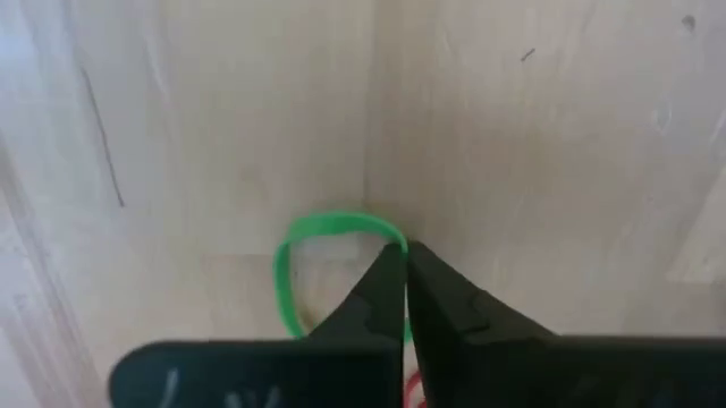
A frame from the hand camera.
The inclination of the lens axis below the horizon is 61°.
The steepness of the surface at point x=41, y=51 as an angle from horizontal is 0°.
